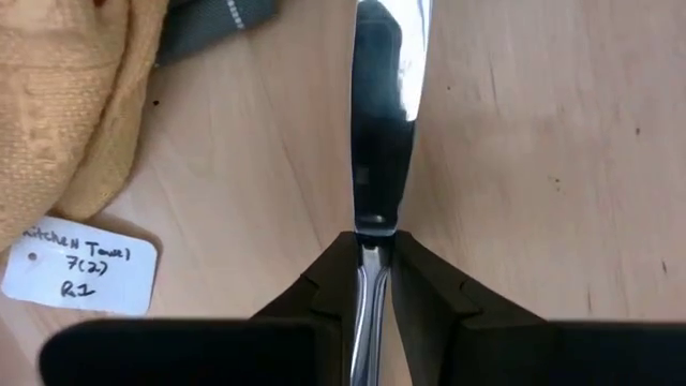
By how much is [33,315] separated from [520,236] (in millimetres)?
191

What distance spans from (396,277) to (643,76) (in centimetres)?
9.4

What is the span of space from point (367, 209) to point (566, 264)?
0.074m

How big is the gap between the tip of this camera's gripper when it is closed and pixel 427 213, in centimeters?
2.3

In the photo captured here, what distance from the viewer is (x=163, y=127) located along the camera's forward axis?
0.390 feet

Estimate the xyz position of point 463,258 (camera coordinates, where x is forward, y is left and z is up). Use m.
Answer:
(0.120, -0.042, -0.023)

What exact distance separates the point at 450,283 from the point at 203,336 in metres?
0.054

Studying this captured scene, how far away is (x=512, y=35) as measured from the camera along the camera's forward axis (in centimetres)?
10.2

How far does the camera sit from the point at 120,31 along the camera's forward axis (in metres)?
0.090

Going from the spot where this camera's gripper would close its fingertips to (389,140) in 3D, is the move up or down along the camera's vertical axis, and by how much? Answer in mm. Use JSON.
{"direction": "up", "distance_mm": 32}

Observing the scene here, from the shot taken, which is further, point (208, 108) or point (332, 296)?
point (208, 108)

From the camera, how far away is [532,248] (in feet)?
0.385

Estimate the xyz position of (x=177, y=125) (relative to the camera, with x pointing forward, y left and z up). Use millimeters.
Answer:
(118, 56, 23)

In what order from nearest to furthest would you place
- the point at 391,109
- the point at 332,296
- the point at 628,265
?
1. the point at 332,296
2. the point at 391,109
3. the point at 628,265

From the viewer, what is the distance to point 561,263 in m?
0.118

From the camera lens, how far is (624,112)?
0.342 feet

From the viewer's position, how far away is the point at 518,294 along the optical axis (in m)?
0.122

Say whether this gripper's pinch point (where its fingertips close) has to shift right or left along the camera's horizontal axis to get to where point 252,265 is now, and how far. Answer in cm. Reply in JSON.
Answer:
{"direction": "left", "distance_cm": 4.4}

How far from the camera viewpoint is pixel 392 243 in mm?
104

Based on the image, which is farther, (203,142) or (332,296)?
(203,142)

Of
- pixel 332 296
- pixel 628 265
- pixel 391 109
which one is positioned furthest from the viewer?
pixel 628 265

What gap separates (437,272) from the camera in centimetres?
7.9

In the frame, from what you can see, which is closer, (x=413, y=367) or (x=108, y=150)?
(x=413, y=367)

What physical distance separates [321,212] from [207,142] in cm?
4.6

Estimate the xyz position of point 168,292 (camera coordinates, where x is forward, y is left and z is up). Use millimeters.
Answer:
(135, 68, -39)

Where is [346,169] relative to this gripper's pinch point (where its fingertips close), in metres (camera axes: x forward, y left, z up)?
(0.007, 0.009, 0.026)
